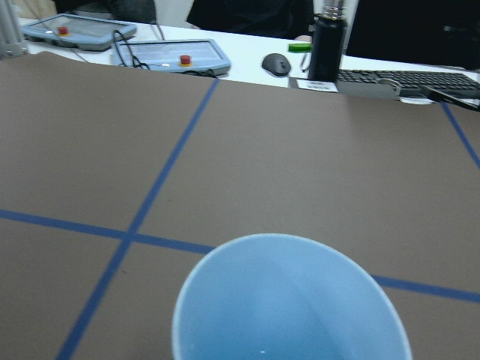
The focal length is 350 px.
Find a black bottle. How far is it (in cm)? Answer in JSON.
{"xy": [328, 35], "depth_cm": 69.6}
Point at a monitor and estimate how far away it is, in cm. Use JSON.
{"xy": [418, 31], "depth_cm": 64.2}
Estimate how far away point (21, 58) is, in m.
0.64
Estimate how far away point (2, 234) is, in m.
0.31
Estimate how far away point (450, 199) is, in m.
0.40
